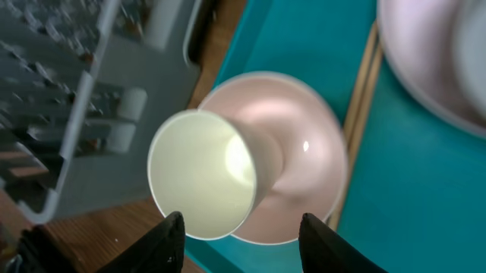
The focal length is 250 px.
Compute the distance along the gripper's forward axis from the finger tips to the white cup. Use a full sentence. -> For the fingertips to be even with the white cup, the arm must advance 9.1 centimetres.
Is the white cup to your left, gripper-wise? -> yep
